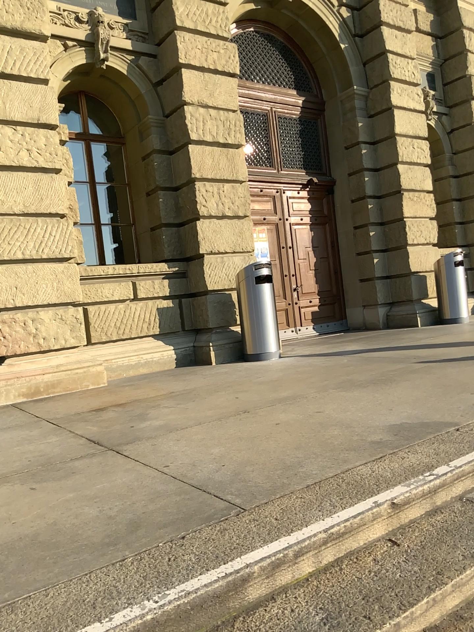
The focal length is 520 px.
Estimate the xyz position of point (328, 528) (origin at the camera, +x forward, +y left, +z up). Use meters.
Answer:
(1.81, -0.32, -0.76)

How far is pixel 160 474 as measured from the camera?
2.47m

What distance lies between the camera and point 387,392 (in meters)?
3.83

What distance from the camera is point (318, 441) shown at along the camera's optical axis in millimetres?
2717

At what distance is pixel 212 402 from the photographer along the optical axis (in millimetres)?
4082

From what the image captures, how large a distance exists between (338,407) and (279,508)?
5.40 ft

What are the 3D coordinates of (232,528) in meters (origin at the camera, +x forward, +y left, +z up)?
(1.81, 0.01, -0.76)

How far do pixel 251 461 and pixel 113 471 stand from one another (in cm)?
68

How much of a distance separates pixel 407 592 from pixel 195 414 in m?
2.24

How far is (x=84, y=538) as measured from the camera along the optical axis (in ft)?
6.07

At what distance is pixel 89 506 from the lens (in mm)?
2146

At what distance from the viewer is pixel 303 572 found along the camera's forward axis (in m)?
1.71

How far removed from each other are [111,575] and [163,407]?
8.18 ft

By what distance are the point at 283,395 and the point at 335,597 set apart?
255cm

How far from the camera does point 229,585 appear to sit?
5.07ft

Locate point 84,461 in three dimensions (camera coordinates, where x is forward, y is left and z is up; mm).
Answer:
(2777, 805, -808)

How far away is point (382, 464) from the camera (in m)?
2.27
